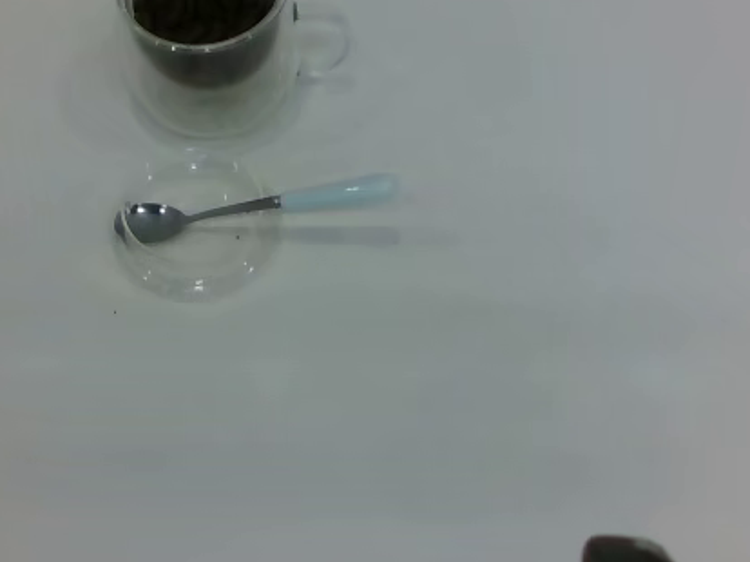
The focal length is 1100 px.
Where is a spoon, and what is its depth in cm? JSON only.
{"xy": [153, 222], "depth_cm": 56.8}
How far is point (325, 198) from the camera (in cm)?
57.4
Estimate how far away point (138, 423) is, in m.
0.510
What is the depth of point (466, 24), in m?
0.635
